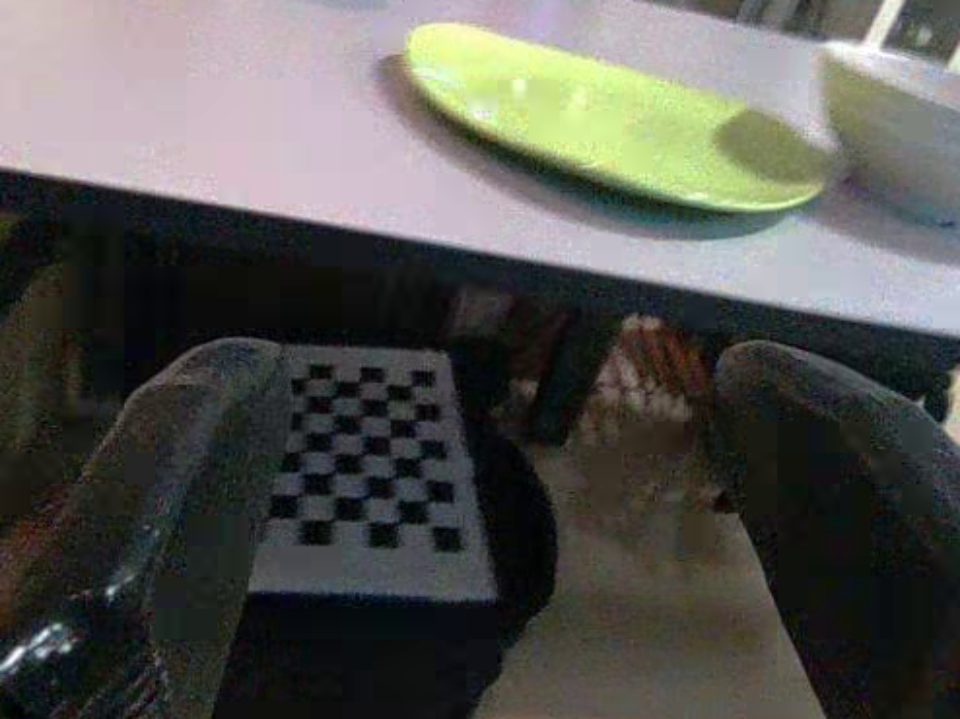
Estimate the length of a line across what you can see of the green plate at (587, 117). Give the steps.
Real size: about 21.2 cm
Endpoints: (409, 67), (822, 185)
Size in pixels = sqrt((822 - 409)^2 + (185 - 67)^2) = 430 px
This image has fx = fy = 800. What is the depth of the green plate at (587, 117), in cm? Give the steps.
Depth = focal length * real size / size in pixels = 800 * 21.2 / 430 = 39.4 cm
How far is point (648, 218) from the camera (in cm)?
33.4
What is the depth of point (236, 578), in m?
0.081
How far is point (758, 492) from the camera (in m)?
0.090
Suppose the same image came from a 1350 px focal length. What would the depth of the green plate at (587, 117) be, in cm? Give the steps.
Depth = focal length * real size / size in pixels = 1350 * 21.2 / 430 = 66.6 cm
